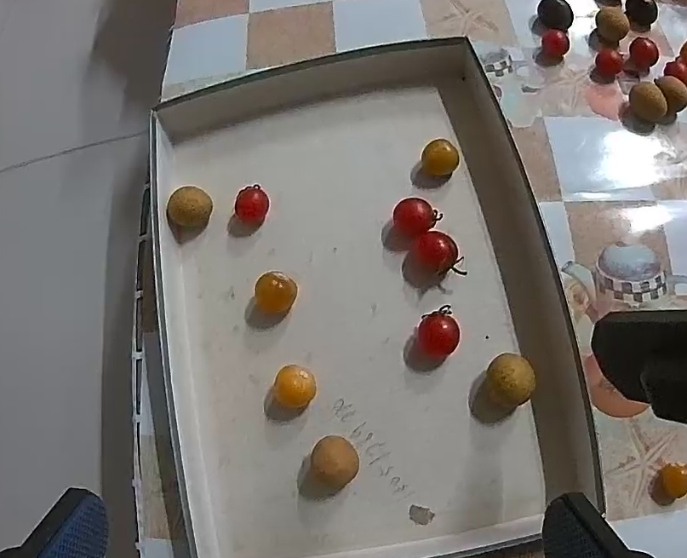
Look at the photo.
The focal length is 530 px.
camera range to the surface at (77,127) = 108.3 centimeters
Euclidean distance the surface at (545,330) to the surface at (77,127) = 115.4 centimeters
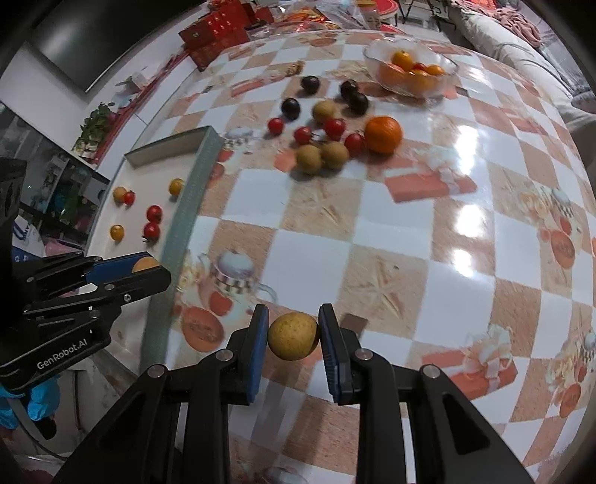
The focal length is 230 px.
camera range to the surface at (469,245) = 15.0 centimeters
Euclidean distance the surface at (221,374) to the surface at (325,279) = 12.3 centimeters
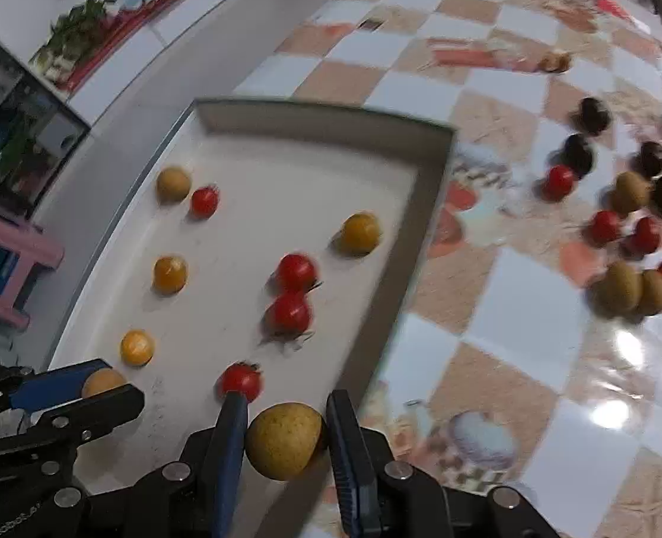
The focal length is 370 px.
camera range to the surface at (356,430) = 9.4 centimeters
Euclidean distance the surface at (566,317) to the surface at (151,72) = 190.3 centimeters
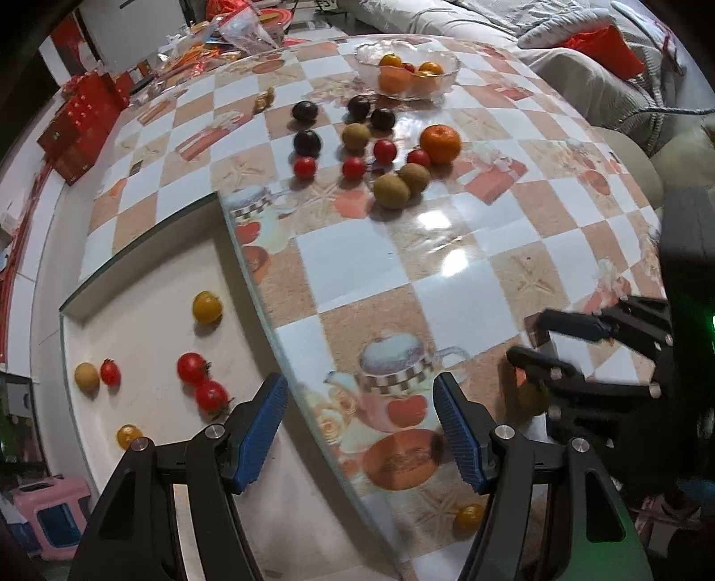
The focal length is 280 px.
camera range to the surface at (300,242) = 19.9 centimeters
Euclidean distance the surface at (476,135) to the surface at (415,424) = 28.7 centimeters
